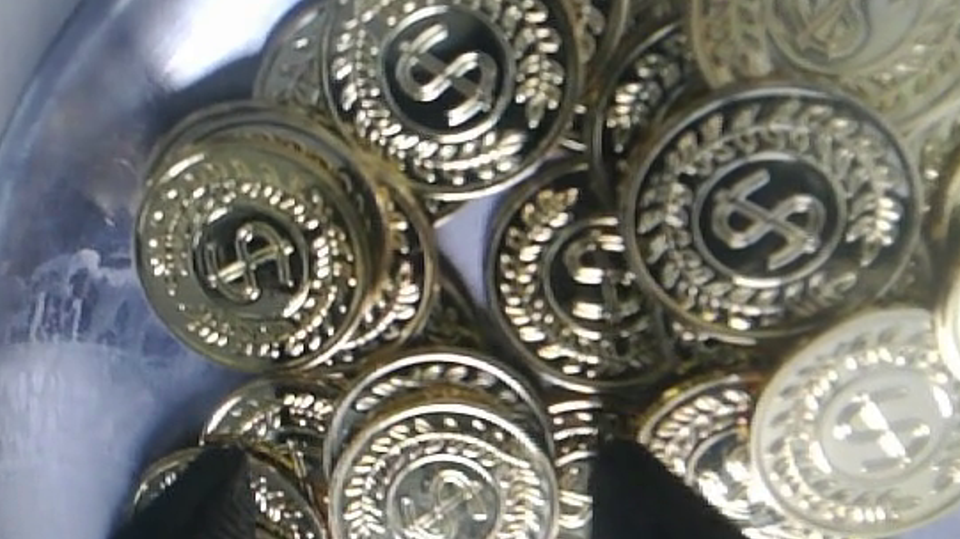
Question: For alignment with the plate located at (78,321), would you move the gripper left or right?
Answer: left

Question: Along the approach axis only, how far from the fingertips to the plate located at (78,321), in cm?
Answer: 2.3

